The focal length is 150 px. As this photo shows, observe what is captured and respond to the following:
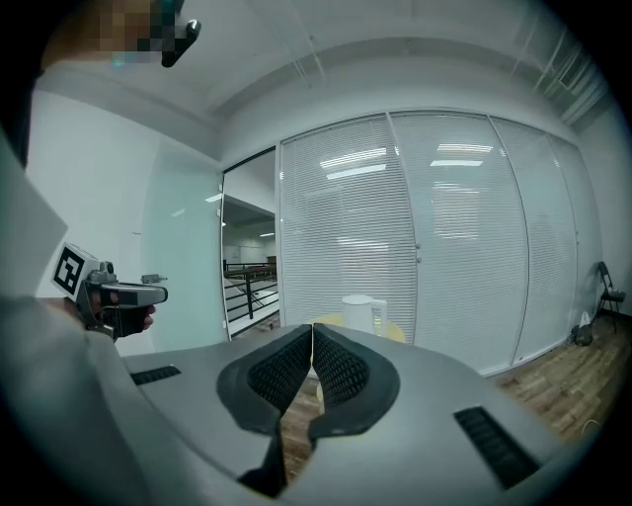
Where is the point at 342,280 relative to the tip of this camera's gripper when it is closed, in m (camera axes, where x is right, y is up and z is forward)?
(0.215, -0.192, 1.073)

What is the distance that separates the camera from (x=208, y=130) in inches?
64.40

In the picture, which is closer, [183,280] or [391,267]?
[391,267]

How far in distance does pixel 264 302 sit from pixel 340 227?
2420 mm

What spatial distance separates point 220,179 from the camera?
1.756m

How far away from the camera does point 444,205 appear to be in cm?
90.0

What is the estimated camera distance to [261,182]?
7.828 ft

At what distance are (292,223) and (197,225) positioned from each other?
3.880 feet

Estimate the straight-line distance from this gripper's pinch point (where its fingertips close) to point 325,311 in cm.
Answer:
121.3

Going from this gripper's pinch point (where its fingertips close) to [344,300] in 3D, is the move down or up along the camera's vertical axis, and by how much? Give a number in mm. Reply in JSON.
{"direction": "down", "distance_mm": 173}

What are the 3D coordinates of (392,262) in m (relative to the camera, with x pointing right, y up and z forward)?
(0.570, -0.094, 1.044)

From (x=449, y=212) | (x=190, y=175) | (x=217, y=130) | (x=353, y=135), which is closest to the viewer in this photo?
(x=449, y=212)

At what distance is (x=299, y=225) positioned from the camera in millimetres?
1337

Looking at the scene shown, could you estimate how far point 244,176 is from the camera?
7.215ft

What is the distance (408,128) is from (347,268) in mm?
1375

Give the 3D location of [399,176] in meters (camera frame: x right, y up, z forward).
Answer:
(0.666, 0.590, 1.037)

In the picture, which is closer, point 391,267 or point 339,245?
point 391,267

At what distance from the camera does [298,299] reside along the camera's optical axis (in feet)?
4.300

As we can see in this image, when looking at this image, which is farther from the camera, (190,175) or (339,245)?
(190,175)

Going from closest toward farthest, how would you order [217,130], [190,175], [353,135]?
[353,135] → [190,175] → [217,130]

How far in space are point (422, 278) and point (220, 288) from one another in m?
2.165

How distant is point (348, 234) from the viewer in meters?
1.178

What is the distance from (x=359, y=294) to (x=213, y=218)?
190.5 centimetres

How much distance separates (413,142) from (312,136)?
38.34 inches

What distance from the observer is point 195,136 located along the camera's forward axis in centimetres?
145.4

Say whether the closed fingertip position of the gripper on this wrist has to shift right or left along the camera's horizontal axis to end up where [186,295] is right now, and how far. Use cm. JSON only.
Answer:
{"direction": "left", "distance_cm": 140.5}

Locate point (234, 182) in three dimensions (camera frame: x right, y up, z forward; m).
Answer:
(-1.307, 1.079, 2.090)
